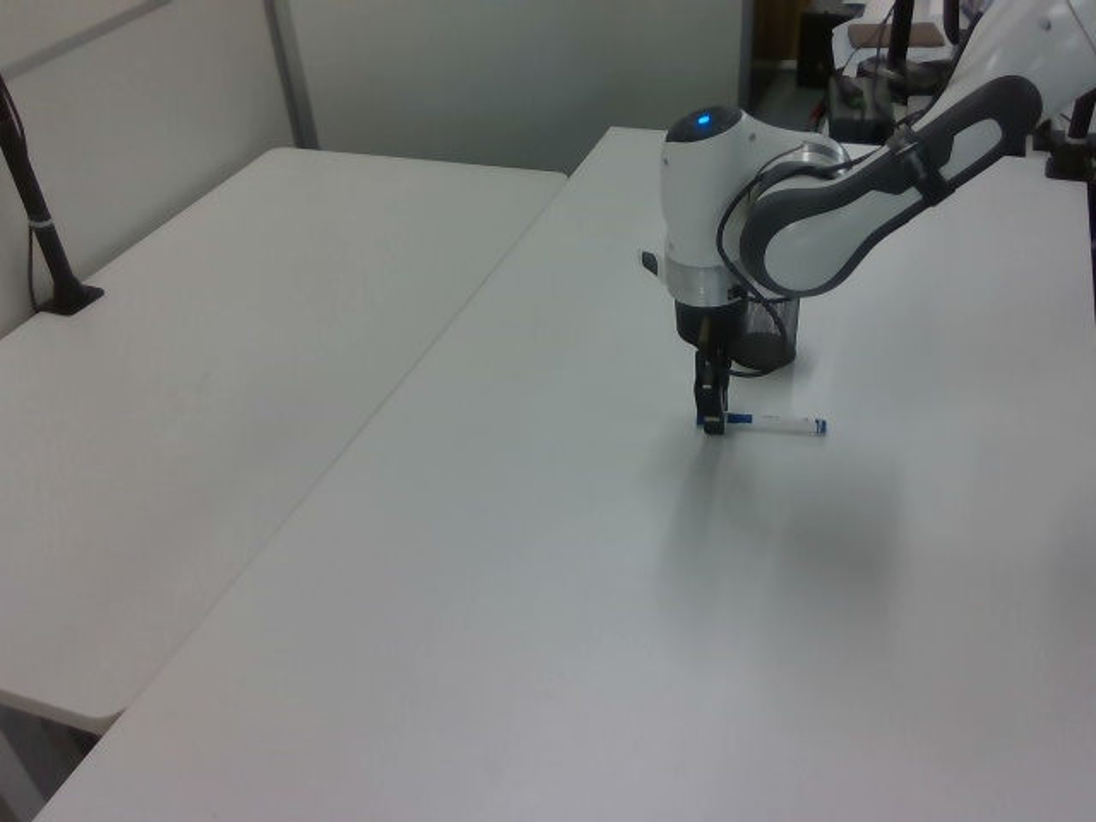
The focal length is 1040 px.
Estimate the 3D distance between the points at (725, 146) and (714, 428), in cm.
33.2
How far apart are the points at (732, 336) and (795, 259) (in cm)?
19.1
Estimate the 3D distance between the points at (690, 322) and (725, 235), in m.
0.109
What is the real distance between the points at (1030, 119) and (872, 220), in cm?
13.7
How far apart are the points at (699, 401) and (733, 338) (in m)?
0.075
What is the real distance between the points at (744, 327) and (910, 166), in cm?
27.2
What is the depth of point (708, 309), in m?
1.064
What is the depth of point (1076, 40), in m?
0.799
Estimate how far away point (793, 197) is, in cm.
87.6
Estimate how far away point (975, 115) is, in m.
0.813
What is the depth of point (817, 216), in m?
0.864
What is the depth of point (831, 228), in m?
0.865
